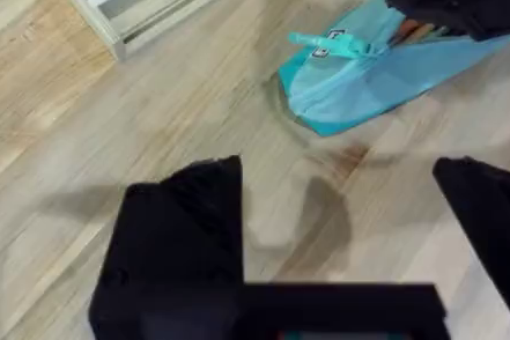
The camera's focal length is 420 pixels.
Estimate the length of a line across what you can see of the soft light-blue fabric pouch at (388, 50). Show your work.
True size ≈ 9.3 cm
Endpoints: (363, 4), (413, 96)
Size in the image = √((413 - 363)² + (96 - 4)²) = 105 px
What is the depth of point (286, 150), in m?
0.383
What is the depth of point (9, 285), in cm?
32.8
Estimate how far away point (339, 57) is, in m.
0.329
